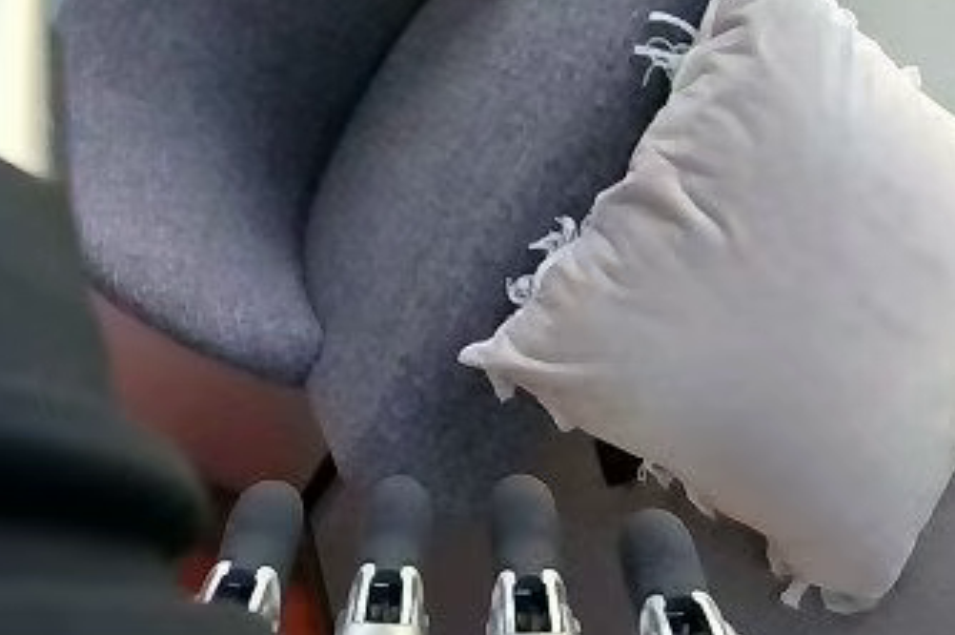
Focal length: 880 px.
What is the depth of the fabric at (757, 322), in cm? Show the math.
Physical size: about 35.1 cm
Edges: (665, 469), (913, 78)
Apparent size = sqrt((913 - 665)^2 + (469 - 78)^2) = 463 px
Distance = focal length * physical size / apparent size = 880 * 35.1 / 463 = 66.7 cm
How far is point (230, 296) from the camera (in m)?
0.943
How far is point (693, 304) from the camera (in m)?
0.661
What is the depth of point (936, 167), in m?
0.664
